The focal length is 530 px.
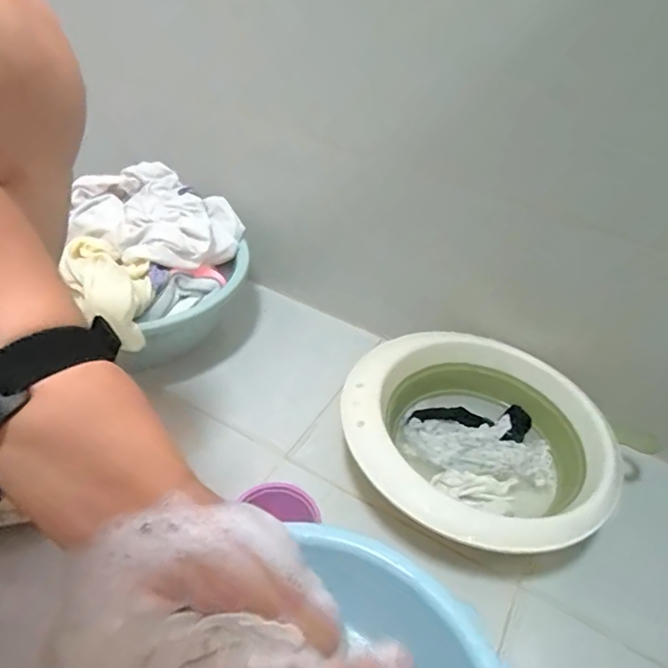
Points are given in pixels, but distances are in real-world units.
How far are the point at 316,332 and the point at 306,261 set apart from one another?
0.122 m

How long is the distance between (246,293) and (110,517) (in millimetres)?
723

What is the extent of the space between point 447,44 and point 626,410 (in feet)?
1.981

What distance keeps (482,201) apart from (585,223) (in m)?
0.115

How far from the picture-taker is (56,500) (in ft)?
0.722

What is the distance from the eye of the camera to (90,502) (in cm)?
21.9

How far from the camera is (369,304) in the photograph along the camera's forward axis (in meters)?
0.851

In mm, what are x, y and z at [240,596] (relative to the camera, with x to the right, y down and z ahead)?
(-39, 109, 220)

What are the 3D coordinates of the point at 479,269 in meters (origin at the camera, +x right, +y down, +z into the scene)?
(0.204, -0.091, 0.740)

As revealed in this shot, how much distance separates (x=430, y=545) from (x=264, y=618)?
1.377 ft

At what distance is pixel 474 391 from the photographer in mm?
717

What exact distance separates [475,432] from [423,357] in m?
0.122

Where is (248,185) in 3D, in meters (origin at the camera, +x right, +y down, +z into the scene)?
(-0.136, -0.237, 0.845)

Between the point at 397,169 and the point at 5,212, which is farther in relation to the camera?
the point at 397,169

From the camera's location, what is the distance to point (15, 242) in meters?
0.244

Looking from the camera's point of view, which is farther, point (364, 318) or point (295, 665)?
point (364, 318)

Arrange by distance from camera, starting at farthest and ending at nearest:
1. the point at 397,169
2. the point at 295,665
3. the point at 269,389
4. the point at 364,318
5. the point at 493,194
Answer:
the point at 269,389, the point at 364,318, the point at 397,169, the point at 493,194, the point at 295,665

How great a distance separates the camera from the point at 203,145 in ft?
2.737

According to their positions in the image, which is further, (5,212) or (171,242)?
(171,242)

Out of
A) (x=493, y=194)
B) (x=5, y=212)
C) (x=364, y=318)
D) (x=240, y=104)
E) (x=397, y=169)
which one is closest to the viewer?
(x=5, y=212)

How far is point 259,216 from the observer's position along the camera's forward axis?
34.36 inches

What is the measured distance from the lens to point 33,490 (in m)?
0.220

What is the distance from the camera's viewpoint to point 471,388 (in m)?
0.717
